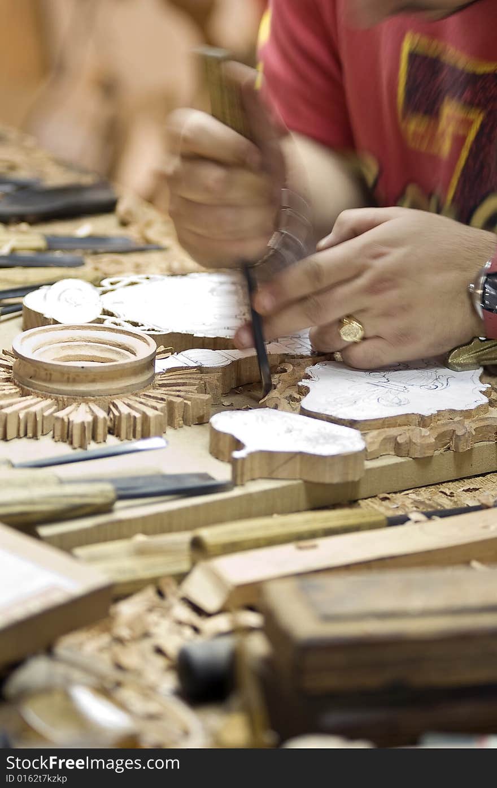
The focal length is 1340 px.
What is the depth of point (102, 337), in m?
0.938
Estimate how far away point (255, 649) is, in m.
0.667
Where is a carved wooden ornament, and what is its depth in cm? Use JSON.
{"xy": [391, 394], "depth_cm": 91.4}
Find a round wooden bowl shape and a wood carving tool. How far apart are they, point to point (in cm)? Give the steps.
Round wooden bowl shape: pixel (82, 362), depth ~ 92.5 cm
Wood carving tool: pixel (238, 122), depth ~ 93.8 cm
Offset in the image plane ~ 19.9 cm
Depth offset = 93.8 - 92.5 = 1.3 cm
Distance = sqrt(offset in the image plane**2 + depth offset**2) = sqrt(19.9**2 + 1.3**2) = 19.9 cm
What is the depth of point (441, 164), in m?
1.157
